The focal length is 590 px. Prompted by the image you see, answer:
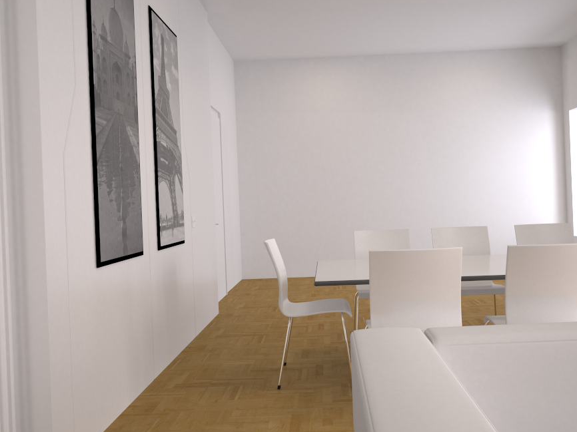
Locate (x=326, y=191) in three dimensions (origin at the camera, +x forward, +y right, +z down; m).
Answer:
(9.41, 0.61, -0.39)

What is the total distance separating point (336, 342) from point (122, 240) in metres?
2.19

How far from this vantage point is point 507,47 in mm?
9092

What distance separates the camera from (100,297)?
324cm

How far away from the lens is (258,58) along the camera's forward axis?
930 centimetres

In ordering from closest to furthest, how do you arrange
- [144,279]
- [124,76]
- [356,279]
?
1. [356,279]
2. [124,76]
3. [144,279]

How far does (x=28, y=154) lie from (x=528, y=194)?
27.0 ft

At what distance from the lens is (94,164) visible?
10.5 ft

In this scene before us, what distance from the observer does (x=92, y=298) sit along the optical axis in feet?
10.3

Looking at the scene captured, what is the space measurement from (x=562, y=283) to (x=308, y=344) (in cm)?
243

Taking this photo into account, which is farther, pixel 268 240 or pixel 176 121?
pixel 176 121

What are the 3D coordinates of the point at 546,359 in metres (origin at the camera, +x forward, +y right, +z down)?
(1.34, 0.59, 0.33)

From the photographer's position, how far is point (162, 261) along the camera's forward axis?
443 centimetres

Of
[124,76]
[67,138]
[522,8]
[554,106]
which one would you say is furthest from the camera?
[554,106]

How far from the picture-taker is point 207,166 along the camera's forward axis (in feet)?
20.5

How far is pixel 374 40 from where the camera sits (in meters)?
8.49

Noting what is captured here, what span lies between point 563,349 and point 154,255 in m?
3.30

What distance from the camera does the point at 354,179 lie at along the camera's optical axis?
30.8 ft

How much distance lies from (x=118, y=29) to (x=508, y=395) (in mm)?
3147

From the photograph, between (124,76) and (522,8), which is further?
(522,8)

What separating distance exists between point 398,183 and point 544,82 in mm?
2789

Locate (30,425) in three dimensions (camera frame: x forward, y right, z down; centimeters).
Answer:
(265, -113, 92)

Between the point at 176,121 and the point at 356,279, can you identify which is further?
the point at 176,121
